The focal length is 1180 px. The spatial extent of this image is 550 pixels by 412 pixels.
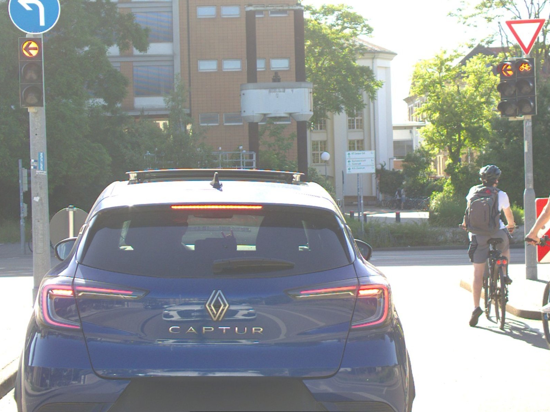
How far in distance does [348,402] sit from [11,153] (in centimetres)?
4728

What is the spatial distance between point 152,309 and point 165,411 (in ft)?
1.48

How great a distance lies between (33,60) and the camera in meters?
51.6

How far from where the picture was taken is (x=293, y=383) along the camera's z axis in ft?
16.0

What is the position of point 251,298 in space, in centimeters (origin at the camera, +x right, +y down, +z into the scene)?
(-10, 38, 489)

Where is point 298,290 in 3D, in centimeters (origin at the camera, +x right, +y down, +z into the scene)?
(10, 35, 496)

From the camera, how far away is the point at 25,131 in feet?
168

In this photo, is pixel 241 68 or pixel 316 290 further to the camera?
pixel 241 68

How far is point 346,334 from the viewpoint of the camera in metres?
4.94

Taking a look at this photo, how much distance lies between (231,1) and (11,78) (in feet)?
99.5

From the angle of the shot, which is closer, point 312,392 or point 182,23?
point 312,392

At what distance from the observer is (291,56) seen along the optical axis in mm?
79618

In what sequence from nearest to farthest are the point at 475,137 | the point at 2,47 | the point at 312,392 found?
1. the point at 312,392
2. the point at 2,47
3. the point at 475,137

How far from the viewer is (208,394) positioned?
4896mm

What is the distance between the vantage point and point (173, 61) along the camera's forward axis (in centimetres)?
7941

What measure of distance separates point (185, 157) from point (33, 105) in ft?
46.1

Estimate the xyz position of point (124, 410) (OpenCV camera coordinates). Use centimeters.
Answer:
(-61, 83, 482)

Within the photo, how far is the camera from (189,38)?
79.2 metres

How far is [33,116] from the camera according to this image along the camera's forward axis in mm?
52789

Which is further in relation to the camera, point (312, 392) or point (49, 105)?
point (49, 105)

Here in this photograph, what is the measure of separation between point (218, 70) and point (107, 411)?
75254mm

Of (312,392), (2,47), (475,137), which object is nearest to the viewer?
(312,392)

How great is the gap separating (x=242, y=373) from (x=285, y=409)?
0.23m
